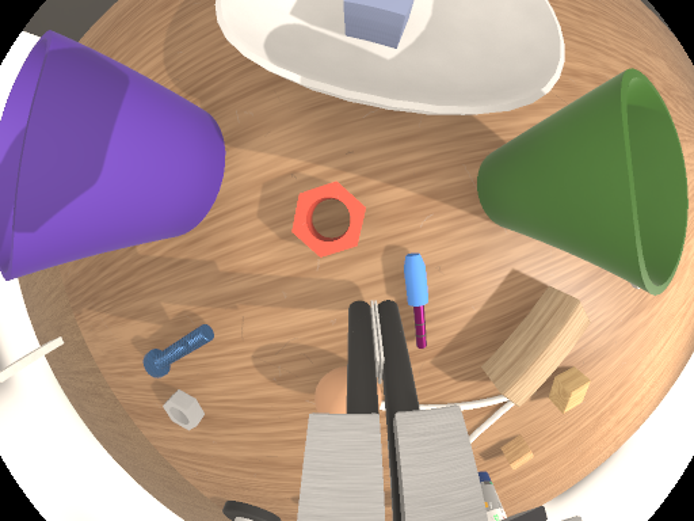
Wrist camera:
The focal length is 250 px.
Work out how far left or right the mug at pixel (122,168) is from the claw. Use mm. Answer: With respect to the gripper tips, the lateral displacement of the mug at pixel (122,168) is 89 millimetres to the left.
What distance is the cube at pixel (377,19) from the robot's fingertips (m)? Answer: The separation between the fingertips and the cube at pixel (377,19) measures 0.157 metres.
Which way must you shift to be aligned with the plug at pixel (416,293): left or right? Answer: For alignment with the plug at pixel (416,293), the direction of travel is right.
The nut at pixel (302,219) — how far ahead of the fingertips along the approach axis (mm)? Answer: The axial distance from the jaws to the nut at pixel (302,219) is 11 millimetres.
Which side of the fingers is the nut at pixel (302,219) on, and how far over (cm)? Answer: Measured left/right from the fingertips, the nut at pixel (302,219) sits 3.5 centimetres to the left.
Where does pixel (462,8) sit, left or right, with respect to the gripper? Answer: With the gripper as reference, pixel (462,8) sits to the right.
